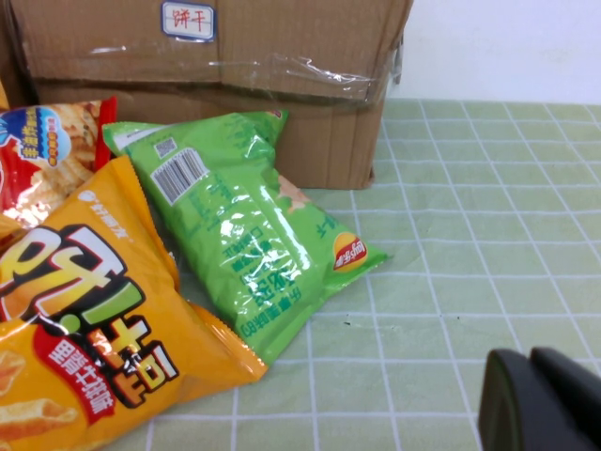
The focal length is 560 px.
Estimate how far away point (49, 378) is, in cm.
27.8
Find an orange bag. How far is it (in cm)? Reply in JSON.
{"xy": [75, 311], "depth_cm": 29.1}
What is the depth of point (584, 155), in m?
0.578
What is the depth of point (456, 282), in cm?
43.5
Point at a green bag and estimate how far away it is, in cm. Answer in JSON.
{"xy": [245, 225], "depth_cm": 36.7}
